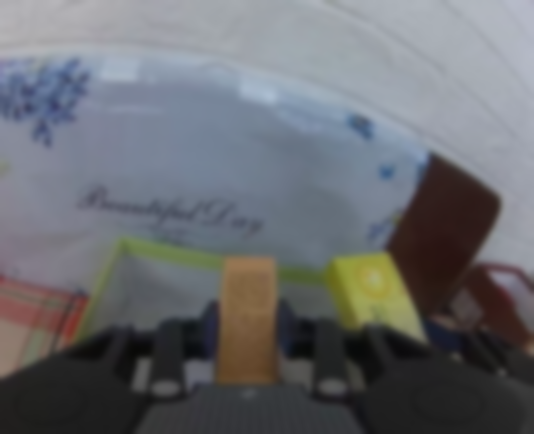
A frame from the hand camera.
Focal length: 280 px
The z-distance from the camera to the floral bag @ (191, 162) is 8.5 in.
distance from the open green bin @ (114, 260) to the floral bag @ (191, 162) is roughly 4.3 in
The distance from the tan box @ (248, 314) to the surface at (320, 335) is 2.1 in.
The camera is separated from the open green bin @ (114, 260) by 8.6 in.
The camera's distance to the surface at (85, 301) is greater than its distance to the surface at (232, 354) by 5.7 in.
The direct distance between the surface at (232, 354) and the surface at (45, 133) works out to 8.6 in.
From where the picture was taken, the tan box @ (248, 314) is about 5.2 in away.
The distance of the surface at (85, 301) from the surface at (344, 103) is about 13.5 in.
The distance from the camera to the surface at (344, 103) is 9.1 in.
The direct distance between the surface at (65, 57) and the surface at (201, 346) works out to 9.2 in.
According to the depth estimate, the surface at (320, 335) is 3.4 in from the camera.
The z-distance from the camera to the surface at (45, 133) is 6.8 in.
